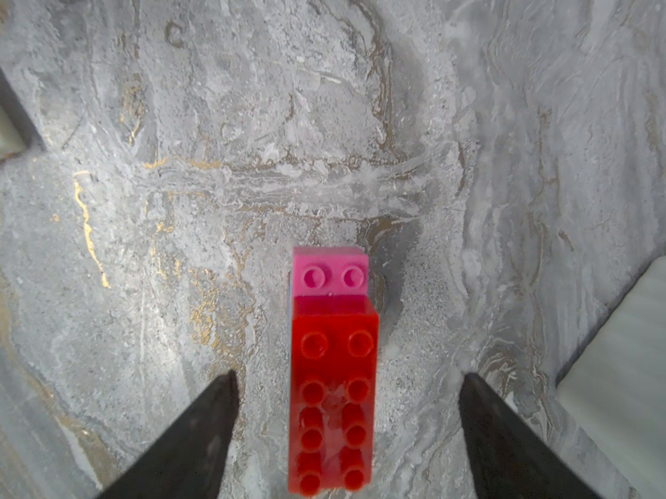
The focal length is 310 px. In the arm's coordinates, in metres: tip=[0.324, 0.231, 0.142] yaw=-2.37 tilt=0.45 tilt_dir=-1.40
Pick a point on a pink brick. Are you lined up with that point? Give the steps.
Pink brick: pixel (331, 271)
Going straight down, the gripper lands at: (342, 369)
Error right in the image ~ 0.000 m
Error up in the image ~ 0.028 m
Image right, in the arm's axes = (cos(yaw), sin(yaw)) = (cos(-2.37), sin(-2.37)) = (-0.717, -0.697)
Image up, in the arm's axes = (-sin(yaw), cos(yaw)) = (0.697, -0.717)
Move = error right * image right + error up * image up = 0.000 * (-0.717, -0.697) + 0.028 * (0.697, -0.717) = (0.020, -0.020) m
Goal = tip + move = (0.324, 0.231) + (0.020, -0.020) = (0.344, 0.211) m
Distance to move = sqrt(0.020**2 + (-0.020)**2) = 0.028 m
Lined up (within 0.02 m)? 0.028 >= 0.02, so no
